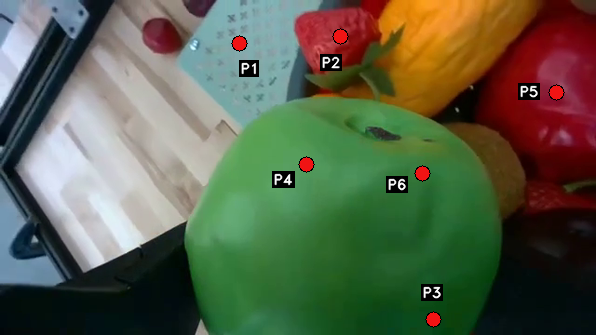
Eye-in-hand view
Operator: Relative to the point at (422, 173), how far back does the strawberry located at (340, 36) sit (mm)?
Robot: 45 millimeters
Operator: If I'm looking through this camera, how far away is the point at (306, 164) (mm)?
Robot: 65 millimeters
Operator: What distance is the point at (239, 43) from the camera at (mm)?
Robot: 240 millimeters
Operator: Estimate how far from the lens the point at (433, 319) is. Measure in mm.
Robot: 64 millimeters
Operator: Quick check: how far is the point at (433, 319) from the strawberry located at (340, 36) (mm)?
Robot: 94 millimeters
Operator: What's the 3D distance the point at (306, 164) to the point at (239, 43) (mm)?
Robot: 208 millimeters
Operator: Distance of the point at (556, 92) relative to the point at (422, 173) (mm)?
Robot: 92 millimeters
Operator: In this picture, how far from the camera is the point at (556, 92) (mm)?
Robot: 114 millimeters
